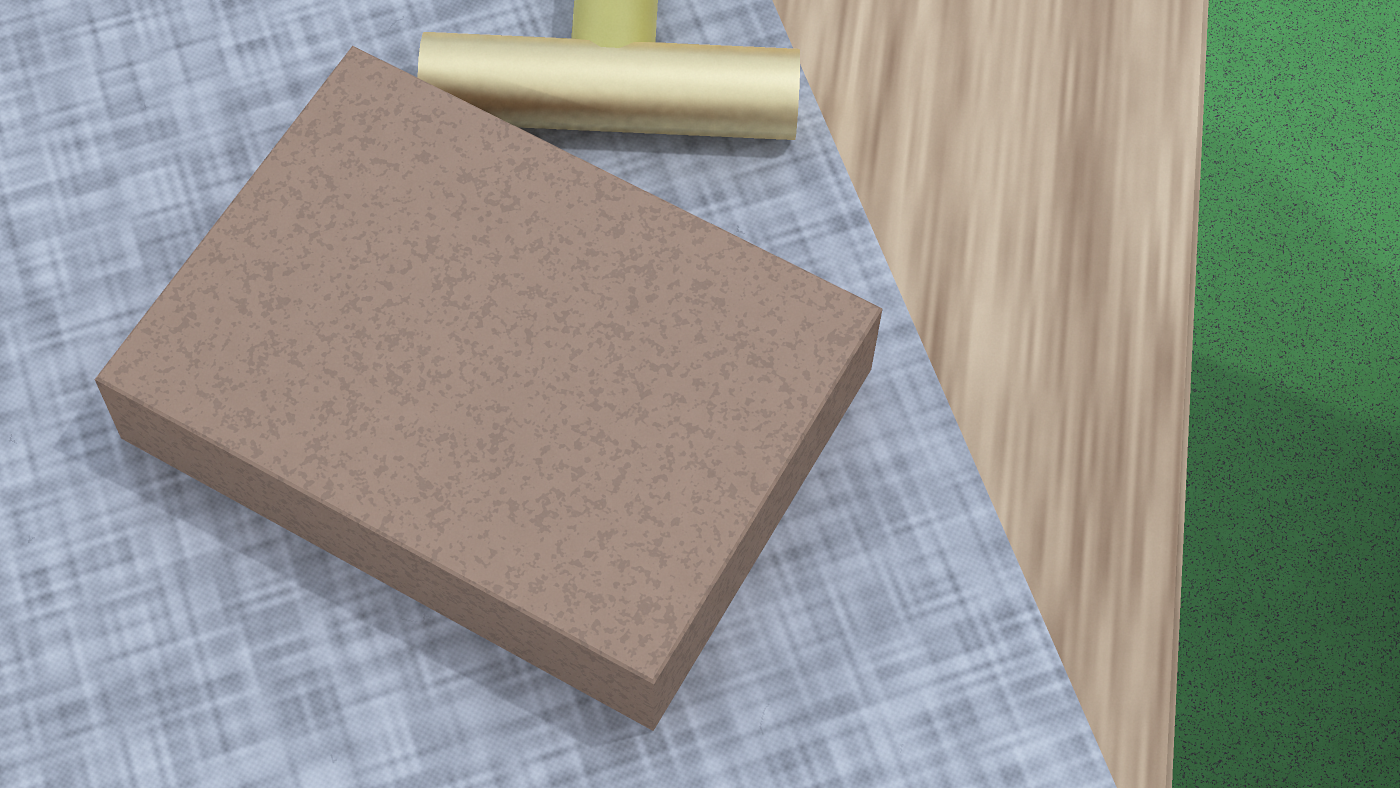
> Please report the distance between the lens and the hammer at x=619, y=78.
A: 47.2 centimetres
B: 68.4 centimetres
B
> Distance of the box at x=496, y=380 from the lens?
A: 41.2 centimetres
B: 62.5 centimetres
B
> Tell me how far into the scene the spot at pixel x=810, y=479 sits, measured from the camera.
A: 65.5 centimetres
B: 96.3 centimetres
A
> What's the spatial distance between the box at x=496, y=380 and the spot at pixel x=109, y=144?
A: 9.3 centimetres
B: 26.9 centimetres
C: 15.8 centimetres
C
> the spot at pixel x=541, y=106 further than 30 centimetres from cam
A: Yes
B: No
A
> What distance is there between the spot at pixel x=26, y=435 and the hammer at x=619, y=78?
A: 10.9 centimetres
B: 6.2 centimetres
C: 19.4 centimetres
C
